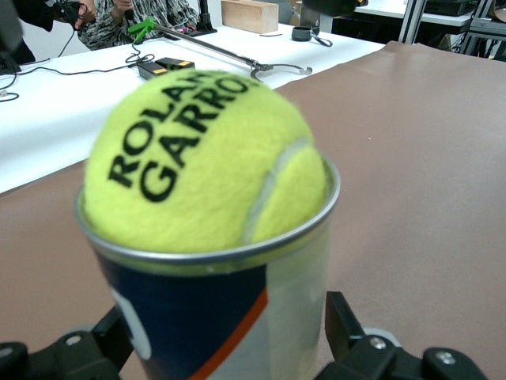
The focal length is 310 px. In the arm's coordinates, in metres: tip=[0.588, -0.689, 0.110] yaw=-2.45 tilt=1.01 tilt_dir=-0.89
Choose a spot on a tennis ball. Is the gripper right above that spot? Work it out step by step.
Tennis ball: pixel (204, 162)
Spot straight below the gripper: (236, 309)
Offset right in the image ≈ -0.004 m
Offset up in the image ≈ -0.023 m (measured in the arm's xy plane; from this camera angle, the point appears above the landing spot)
Image right, in the arm's axes = (cos(yaw), sin(yaw)) = (cos(-2.45), sin(-2.45)) = (-0.770, -0.638)
Image up, in the arm's axes = (-sin(yaw), cos(yaw)) = (0.638, -0.770)
Move = offset right × image right + offset up × image up = -0.004 × (-0.770, -0.638) + (-0.023) × (0.638, -0.770) = (-0.012, 0.020) m
Target = tip + move = (0.588, -0.689) + (-0.012, 0.020) = (0.576, -0.669) m
Length of the move = √((-0.012)² + 0.020²) = 0.023 m
Lined up (within 0.02 m)? 0.023 ≥ 0.02, so no
